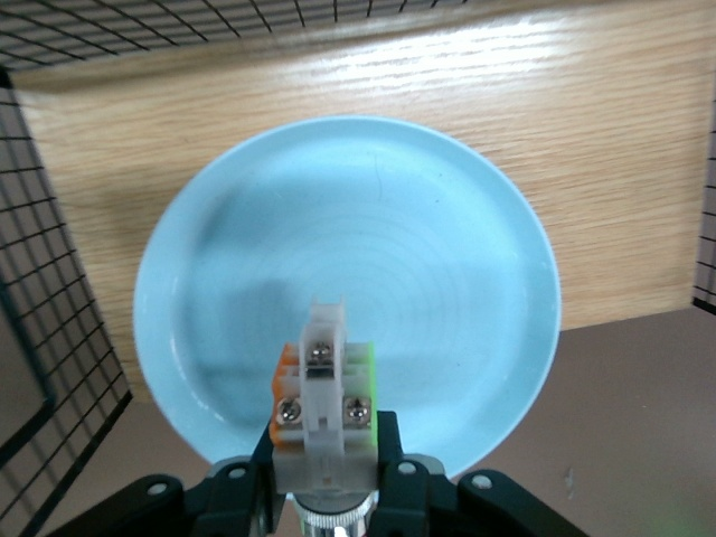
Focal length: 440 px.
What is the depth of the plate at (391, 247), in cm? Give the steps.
Physical size ≈ 18.7 cm
Edges: (137, 279), (561, 306)
Size in pixels = √((561 - 137)² + (306 - 279)²) = 425 px
Depth = focal length × physical size / size in pixels = 440 × 18.7 / 425 = 19.4 cm
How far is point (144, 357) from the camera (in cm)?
18.8
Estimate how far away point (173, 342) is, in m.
0.196
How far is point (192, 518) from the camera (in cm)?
10.4
